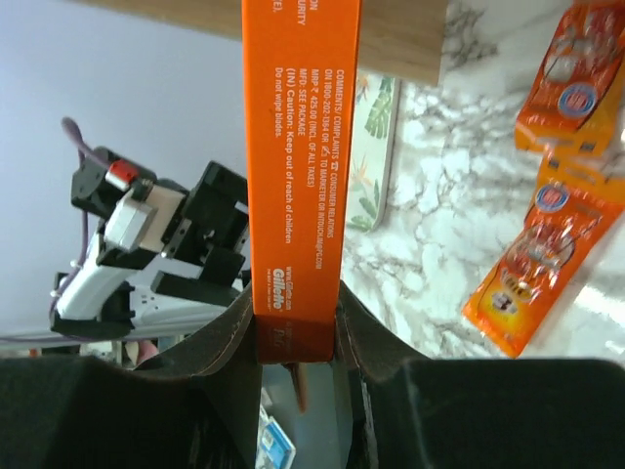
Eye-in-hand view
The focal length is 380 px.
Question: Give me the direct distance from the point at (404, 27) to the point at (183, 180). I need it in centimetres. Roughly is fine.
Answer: 62 centimetres.

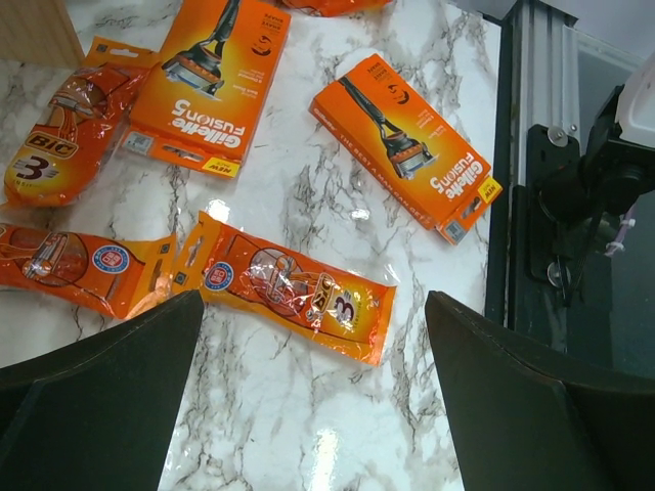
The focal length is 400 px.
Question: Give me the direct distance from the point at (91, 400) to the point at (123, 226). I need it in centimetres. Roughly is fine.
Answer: 28 centimetres.

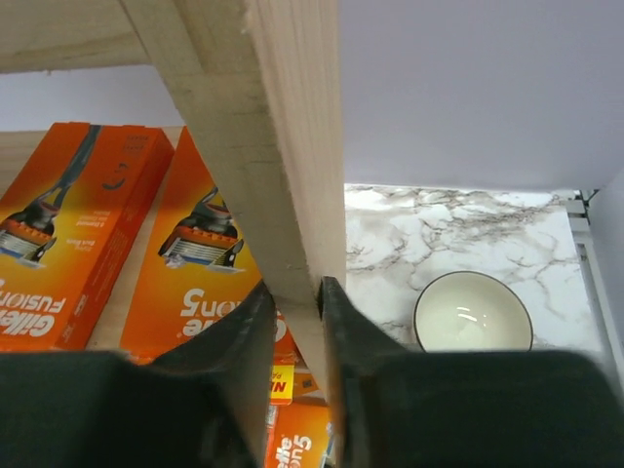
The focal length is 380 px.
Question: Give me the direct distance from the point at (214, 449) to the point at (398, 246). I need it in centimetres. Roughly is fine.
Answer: 45 centimetres.

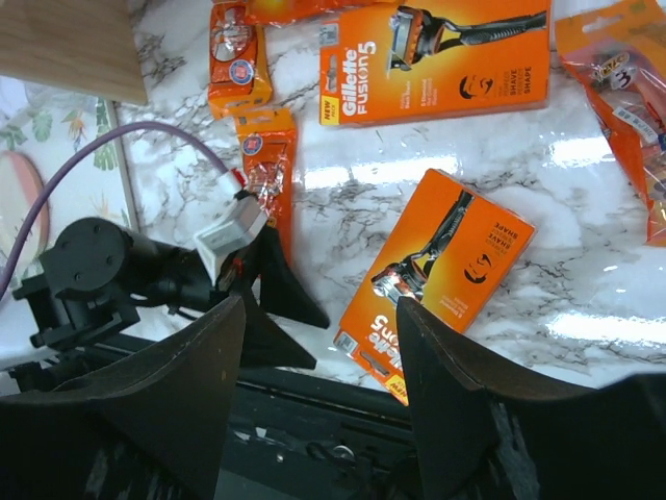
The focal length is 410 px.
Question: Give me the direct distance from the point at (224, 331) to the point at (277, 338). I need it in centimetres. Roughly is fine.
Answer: 25 centimetres.

